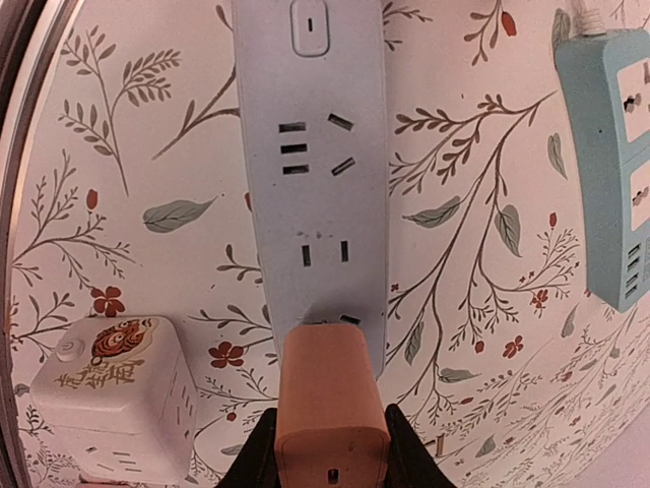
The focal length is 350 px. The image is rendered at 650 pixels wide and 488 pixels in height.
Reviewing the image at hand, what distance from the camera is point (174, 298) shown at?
0.142 metres

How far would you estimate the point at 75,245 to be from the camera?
0.411 feet

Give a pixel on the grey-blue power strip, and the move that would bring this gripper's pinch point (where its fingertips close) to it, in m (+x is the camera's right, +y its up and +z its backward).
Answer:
[310, 153], offset (-0.006, 0.079, -0.007)

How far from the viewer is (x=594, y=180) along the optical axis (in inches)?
5.40

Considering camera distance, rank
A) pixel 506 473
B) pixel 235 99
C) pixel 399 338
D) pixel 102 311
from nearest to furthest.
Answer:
pixel 235 99
pixel 102 311
pixel 399 338
pixel 506 473

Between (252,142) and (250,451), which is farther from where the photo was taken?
(252,142)

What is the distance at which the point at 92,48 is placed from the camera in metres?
0.097

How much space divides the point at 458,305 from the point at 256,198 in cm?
11.8

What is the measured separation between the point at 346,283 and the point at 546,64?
0.135 meters

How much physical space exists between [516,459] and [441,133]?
32.8 centimetres

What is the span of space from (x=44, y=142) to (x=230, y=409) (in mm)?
163

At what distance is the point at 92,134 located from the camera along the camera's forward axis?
0.110 metres

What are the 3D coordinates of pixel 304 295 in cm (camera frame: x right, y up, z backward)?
(-0.8, -1.9, -11.9)

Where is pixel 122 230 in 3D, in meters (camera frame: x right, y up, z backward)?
(-0.085, 0.005, -0.127)

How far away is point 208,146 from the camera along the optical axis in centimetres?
12.0

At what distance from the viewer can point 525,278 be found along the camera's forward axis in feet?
0.550

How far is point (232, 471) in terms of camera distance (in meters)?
0.060

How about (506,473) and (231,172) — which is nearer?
(231,172)
